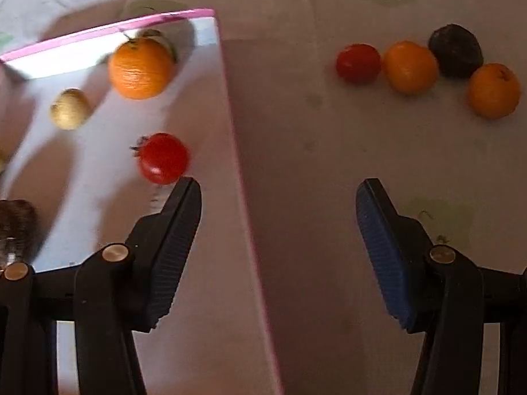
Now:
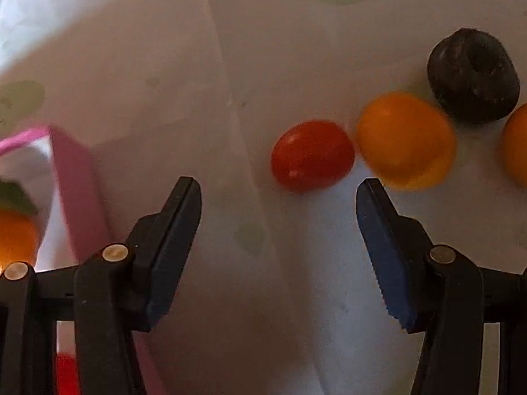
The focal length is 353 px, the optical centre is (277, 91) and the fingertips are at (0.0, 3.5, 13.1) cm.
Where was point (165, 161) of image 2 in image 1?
[269, 56]
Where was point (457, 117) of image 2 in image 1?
[443, 70]
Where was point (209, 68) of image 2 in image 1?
[303, 19]
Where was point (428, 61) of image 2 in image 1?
[429, 38]
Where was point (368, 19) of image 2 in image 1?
[399, 16]
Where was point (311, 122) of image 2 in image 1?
[360, 44]
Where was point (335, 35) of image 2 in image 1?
[378, 20]
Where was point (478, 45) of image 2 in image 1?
[459, 32]
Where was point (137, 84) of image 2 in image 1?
[257, 17]
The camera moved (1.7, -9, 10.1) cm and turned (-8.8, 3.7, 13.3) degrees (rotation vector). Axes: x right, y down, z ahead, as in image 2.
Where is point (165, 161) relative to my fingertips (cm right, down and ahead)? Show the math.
In image 1: (269, 56)
Lens distortion: small
With the camera's turn undone = (269, 56) rotated by (8.8, -3.7, -13.3) degrees = (231, 6)
Parallax in y = 6 - 161 = -155 px
Pixels from centre = 6 - 91 = -85 px
Depth = (focal length * move down - pixels from centre * move ahead) / parallax = (353 * (-9) - (-85) * 10.1) / (-155) = (-3177 - (-858.5)) / (-155) = -2318.5 / (-155) = 15.0 cm
Right of the camera ≈ -5.0 cm
Down from the camera ≈ 3.1 cm
Offset = (right, down, depth) - fingertips = (-5.0, 3.1, 15.0) - (0.0, 3.5, 13.1) = (-5.0, -0.4, 1.9) cm
Would closing now pinch that exact spot? no
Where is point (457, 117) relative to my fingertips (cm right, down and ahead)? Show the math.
In image 1: (443, 70)
Lens distortion: too large to triangulate
Estimated depth ≈ 14.0 cm
Right of the camera ≈ 7.9 cm
Down from the camera ≈ 1.1 cm
Offset = (right, down, depth) - fingertips = (7.9, 1.1, 14.0) - (0.0, 3.5, 13.1) = (7.9, -2.4, 0.9) cm
Would closing now pinch that exact spot? no
